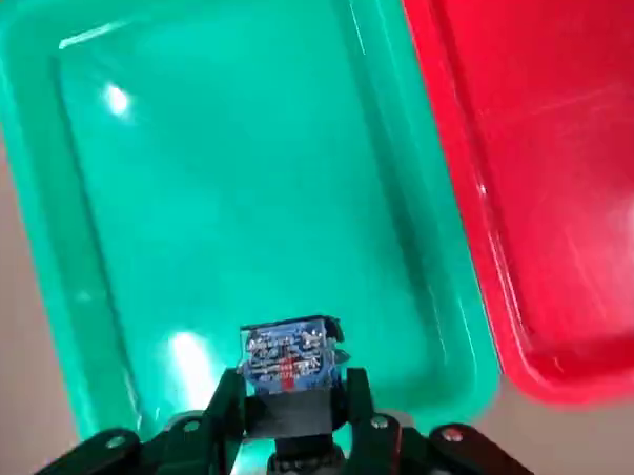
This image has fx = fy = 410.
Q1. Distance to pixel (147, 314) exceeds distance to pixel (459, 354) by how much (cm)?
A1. 4 cm

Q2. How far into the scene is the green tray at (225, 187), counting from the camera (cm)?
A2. 28 cm

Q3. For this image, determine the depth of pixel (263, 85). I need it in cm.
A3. 28 cm

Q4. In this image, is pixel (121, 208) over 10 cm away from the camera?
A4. yes

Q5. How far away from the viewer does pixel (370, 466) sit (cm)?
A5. 8 cm

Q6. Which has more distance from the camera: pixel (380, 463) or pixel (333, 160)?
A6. pixel (333, 160)

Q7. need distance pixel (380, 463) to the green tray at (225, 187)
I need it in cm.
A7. 23 cm

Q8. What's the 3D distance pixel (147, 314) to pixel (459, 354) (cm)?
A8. 21 cm

